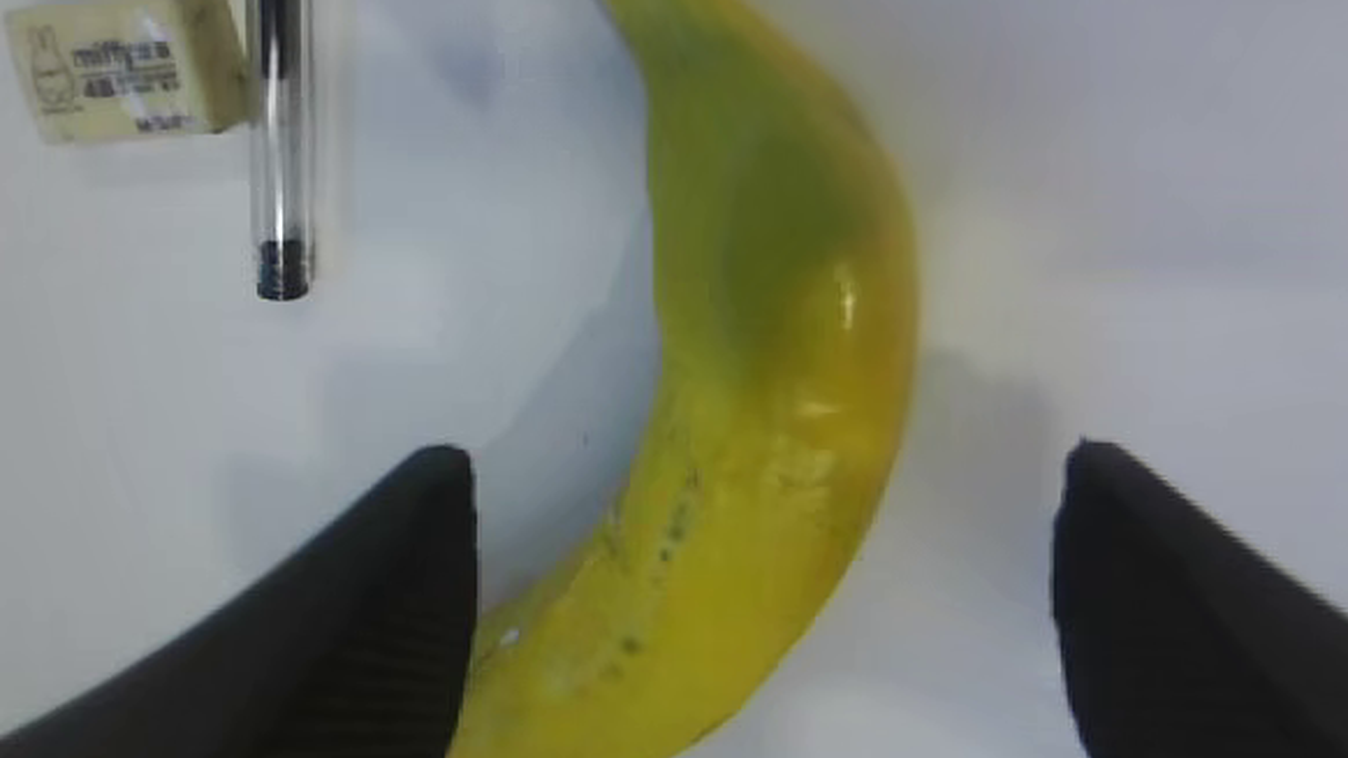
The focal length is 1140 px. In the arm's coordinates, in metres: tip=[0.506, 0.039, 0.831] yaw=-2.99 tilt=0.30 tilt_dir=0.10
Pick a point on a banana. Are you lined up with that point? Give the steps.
Banana: pixel (774, 288)
Going straight down, the gripper lands at: (814, 434)
Offset right in the picture: about -0.005 m
Offset up in the picture: about 0.018 m
Picture right, in the arm's axes = (cos(yaw), sin(yaw)) = (cos(-2.99), sin(-2.99)) = (-0.989, -0.151)
Picture up, in the arm's axes = (-sin(yaw), cos(yaw)) = (0.151, -0.989)
Move = offset right * picture right + offset up * picture up = -0.005 * (-0.989, -0.151) + 0.018 * (0.151, -0.989) = (0.008, -0.017) m
Target = tip + move = (0.506, 0.039) + (0.008, -0.017) = (0.514, 0.022) m
Length of the move = sqrt(0.008^2 + (-0.017)^2) = 0.019 m
Lined up (within 0.02 m)? 0.019 < 0.02, so yes
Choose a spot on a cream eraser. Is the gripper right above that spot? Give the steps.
Cream eraser: pixel (130, 63)
Going straight down, the gripper lands at: (814, 434)
Offset right in the picture: about -0.111 m
Offset up in the picture: about 0.034 m
Picture right, in the arm's axes = (cos(yaw), sin(yaw)) = (cos(-2.99), sin(-2.99)) = (-0.989, -0.151)
Picture up, in the arm's axes = (-sin(yaw), cos(yaw)) = (0.151, -0.989)
Move = offset right * picture right + offset up * picture up = -0.111 * (-0.989, -0.151) + 0.034 * (0.151, -0.989) = (0.115, -0.017) m
Target = tip + move = (0.506, 0.039) + (0.115, -0.017) = (0.621, 0.022) m
Length of the move = sqrt(0.115^2 + (-0.017)^2) = 0.116 m
Lined up (within 0.02 m)? 0.116 >= 0.02, so no
